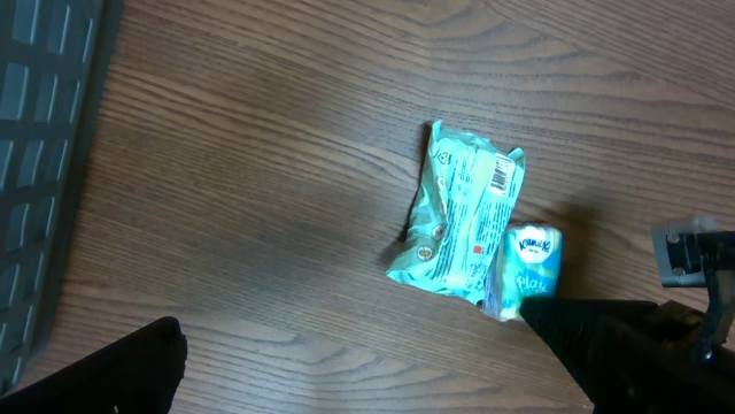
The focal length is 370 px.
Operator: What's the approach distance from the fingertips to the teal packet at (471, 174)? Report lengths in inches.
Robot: 7.2 inches.
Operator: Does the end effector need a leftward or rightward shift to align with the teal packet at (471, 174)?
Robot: Looks like right.
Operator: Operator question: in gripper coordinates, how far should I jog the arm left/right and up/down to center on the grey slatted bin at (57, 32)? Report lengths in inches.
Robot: The gripper should go 6.3 inches left and 2.7 inches up.
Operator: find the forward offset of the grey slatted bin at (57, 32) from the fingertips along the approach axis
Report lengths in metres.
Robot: The grey slatted bin at (57, 32): 0.138 metres.
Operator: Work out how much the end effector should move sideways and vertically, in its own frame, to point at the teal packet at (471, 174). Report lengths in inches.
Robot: The in-plane displacement from the gripper axis to the teal packet at (471, 174) amounts to 2.9 inches right and 0.9 inches down.
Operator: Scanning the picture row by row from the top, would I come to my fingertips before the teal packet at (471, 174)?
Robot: No.
